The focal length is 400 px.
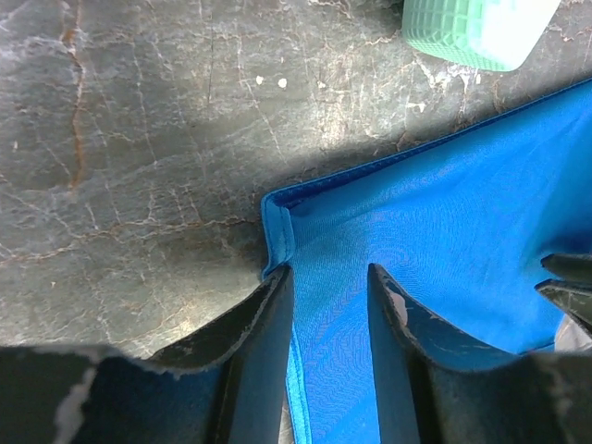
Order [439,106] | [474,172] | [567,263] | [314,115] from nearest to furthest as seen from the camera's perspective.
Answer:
[314,115], [439,106], [474,172], [567,263]

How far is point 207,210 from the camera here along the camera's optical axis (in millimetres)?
127

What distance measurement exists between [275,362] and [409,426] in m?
0.05

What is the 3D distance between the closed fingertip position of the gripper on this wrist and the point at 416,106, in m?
0.07

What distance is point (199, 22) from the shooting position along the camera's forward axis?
10.1 cm

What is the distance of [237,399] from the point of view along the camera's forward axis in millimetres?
72

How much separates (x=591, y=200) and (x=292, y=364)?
22.6 cm

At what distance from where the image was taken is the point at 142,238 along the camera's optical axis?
0.398 feet

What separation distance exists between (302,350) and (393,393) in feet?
0.29

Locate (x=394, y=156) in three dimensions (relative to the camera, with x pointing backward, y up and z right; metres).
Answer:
(-0.154, 0.026, 0.039)

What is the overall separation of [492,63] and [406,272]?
10.7cm

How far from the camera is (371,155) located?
0.15 metres

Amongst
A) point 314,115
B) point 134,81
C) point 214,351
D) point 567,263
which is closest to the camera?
point 214,351

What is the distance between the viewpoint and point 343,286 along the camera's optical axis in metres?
0.17

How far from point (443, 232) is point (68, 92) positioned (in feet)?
0.52

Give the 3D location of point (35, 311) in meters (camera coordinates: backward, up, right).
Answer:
(-0.116, -0.025, -0.071)

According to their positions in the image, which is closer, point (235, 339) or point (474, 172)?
point (235, 339)

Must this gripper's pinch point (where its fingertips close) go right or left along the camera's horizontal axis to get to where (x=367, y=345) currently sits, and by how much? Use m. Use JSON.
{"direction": "right", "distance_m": 0.025}

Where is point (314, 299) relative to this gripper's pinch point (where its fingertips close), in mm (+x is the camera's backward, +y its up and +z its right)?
(-17, -13, -4)

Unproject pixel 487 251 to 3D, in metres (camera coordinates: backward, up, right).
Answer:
(-0.221, -0.017, 0.110)

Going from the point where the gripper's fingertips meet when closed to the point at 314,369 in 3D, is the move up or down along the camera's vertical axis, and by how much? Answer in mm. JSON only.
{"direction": "down", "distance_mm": 51}

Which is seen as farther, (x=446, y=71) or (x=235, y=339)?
(x=446, y=71)

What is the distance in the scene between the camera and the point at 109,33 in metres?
0.09

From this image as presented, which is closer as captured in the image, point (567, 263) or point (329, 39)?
point (329, 39)

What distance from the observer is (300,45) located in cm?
11.6

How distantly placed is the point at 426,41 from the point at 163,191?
0.278ft

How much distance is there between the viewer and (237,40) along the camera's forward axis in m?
0.11
